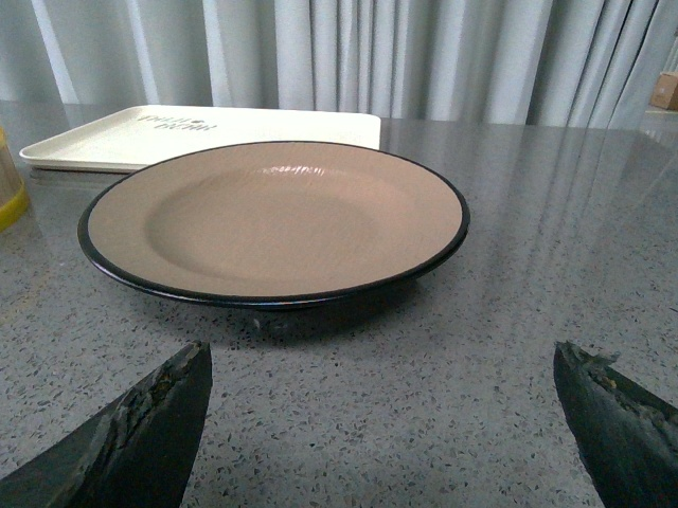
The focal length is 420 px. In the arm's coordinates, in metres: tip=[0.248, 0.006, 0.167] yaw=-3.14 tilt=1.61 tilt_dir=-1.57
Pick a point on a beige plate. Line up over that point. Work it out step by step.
Beige plate: at (277, 217)
Where the gripper would land: below the image
Error right in the image ~ -0.055 m
Error up in the image ~ 0.203 m
Image right, in the arm's axes = (cos(yaw), sin(yaw)) = (cos(-3.14), sin(-3.14)) = (-1.000, -0.002)
Image up, in the arm's axes = (-sin(yaw), cos(yaw)) = (0.002, -1.000)
Move = error right * image right + error up * image up = -0.055 * (-1.000, -0.002) + 0.203 * (0.002, -1.000) = (0.055, -0.203) m
New position = tip + move = (0.248, 0.006) + (0.055, -0.203) = (0.303, -0.197) m
Distance to move = sqrt(0.055**2 + (-0.203)**2) = 0.210 m
Lined up before moving (within 0.02 m)? 0.210 >= 0.02, so no
